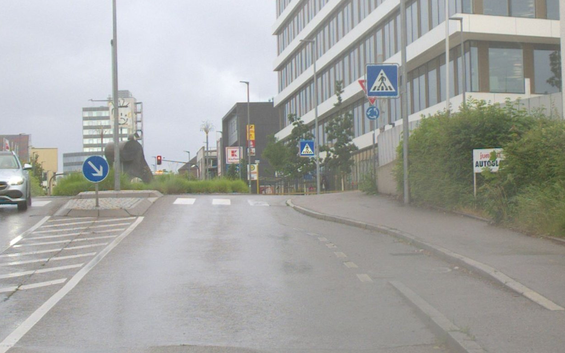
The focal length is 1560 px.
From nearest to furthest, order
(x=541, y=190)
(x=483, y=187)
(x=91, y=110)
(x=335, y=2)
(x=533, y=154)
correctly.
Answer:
(x=541, y=190) → (x=533, y=154) → (x=483, y=187) → (x=91, y=110) → (x=335, y=2)

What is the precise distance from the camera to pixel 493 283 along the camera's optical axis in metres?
16.1

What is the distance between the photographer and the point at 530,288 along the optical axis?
48.5ft

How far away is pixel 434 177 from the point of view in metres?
34.4

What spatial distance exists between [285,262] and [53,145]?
6326 mm

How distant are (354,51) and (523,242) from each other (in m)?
15.9

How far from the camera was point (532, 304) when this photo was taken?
13.9 metres

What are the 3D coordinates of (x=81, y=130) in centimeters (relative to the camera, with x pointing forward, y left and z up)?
(3442, 444, 101)

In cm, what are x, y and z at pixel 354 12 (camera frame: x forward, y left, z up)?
(3666, -170, 384)

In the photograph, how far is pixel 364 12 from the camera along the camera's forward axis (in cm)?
3676

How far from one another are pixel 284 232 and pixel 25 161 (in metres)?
6.58

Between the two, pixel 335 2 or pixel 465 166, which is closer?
pixel 465 166

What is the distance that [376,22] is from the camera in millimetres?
36718

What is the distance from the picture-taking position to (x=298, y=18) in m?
36.6

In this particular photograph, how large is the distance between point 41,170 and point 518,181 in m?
12.6

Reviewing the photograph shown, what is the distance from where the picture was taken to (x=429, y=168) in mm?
35053

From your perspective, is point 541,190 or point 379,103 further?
point 379,103

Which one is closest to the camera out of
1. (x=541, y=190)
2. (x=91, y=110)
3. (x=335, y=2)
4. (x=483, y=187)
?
(x=541, y=190)

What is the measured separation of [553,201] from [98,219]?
40.0 feet

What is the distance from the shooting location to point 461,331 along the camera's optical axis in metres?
11.9

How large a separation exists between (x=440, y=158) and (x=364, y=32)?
4.28 meters

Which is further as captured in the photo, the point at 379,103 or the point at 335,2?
the point at 379,103

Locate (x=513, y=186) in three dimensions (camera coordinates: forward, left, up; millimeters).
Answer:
(25665, -3803, -157)
